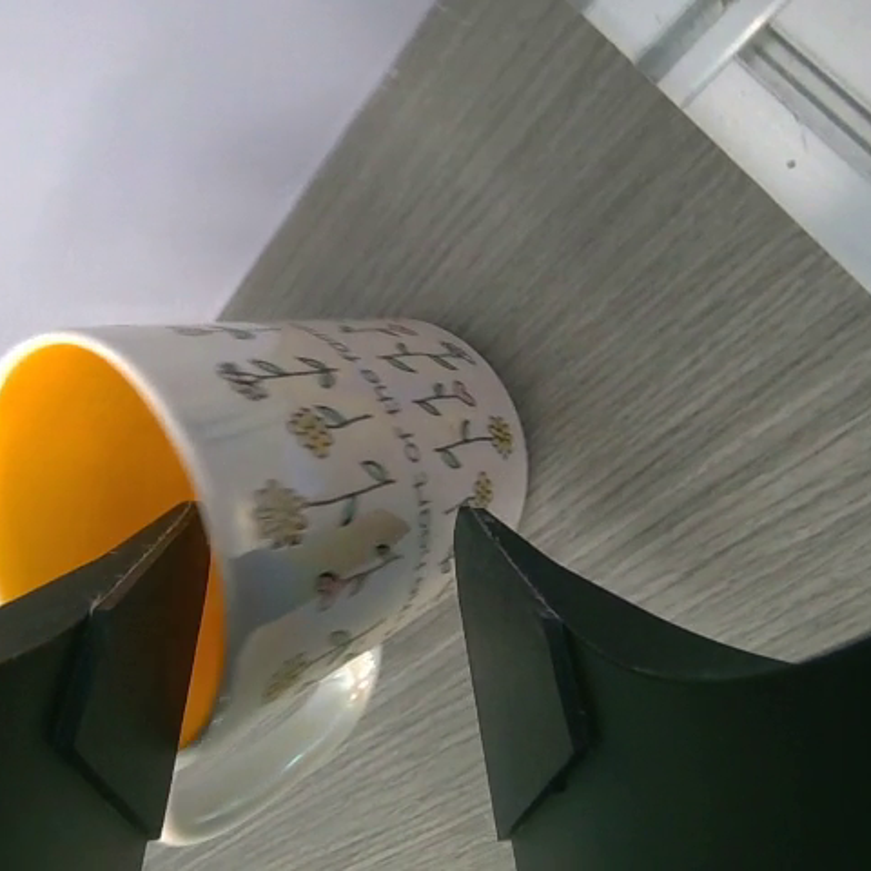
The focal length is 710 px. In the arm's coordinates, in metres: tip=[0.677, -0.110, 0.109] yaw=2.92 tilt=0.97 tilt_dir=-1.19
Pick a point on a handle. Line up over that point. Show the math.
Handle: at (216, 797)
Spot straight below the gripper: (508, 470)
Error right in the picture ≈ -0.033 m
Error up in the picture ≈ -0.076 m
Picture right, in the arm's axes = (cos(yaw), sin(yaw)) = (cos(2.92), sin(2.92)) = (-0.976, 0.220)
Picture up, in the arm's axes = (-sin(yaw), cos(yaw)) = (-0.220, -0.976)
Move = error right · picture right + error up · picture up = -0.033 · (-0.976, 0.220) + (-0.076) · (-0.220, -0.976) = (0.049, 0.067) m
Goal = tip + move = (0.677, -0.110) + (0.049, 0.067) = (0.726, -0.043) m
Length of the move = √(0.049² + 0.067²) = 0.083 m
Lined up before moving (within 0.02 m)? 0.083 ≥ 0.02, so no
